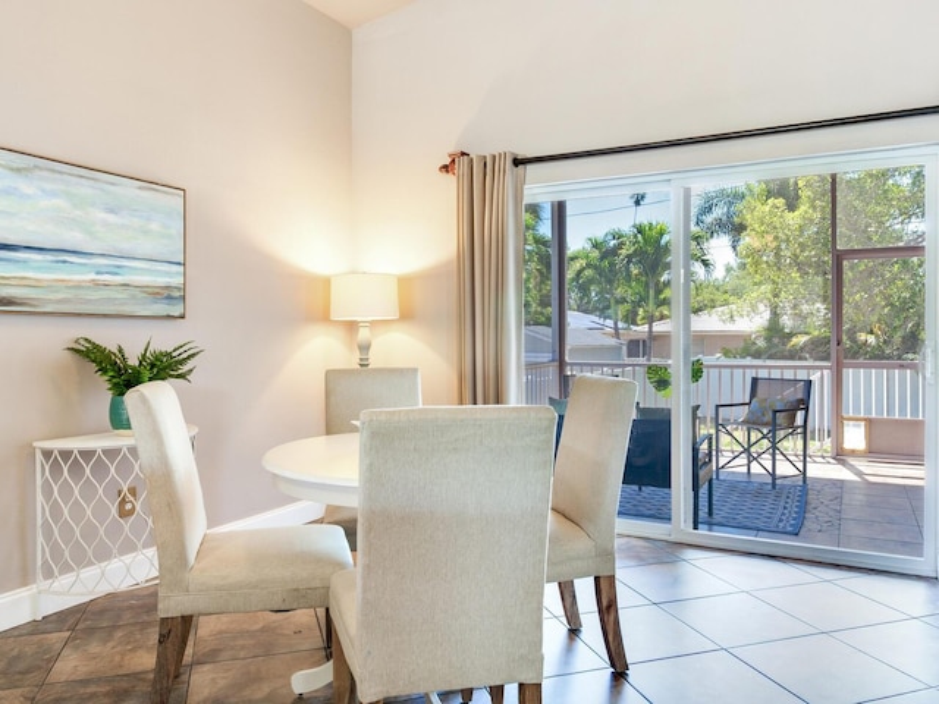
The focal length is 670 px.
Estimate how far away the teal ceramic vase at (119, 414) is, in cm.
270.7
